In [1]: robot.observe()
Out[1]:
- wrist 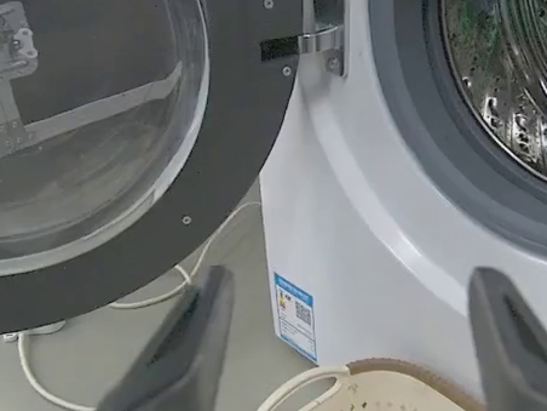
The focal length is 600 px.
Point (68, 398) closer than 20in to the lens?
no

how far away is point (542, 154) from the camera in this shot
28.0in

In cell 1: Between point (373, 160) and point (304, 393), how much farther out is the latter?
4.1in

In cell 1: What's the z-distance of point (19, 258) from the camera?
15.3in

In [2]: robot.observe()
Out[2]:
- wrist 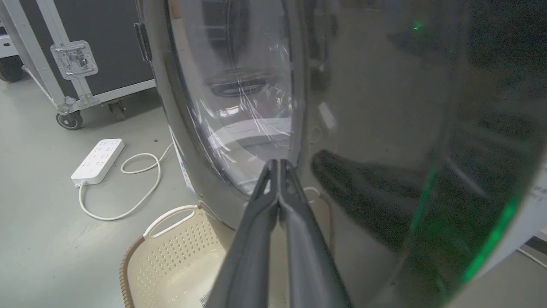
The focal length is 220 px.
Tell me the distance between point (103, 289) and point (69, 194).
15.8in

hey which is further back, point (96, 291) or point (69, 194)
point (69, 194)

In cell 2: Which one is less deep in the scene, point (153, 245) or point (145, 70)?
point (153, 245)

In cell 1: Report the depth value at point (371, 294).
23.2in

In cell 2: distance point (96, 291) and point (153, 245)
8.0in

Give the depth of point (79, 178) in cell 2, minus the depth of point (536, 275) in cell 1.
10.6in

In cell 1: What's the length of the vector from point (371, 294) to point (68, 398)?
17.1in

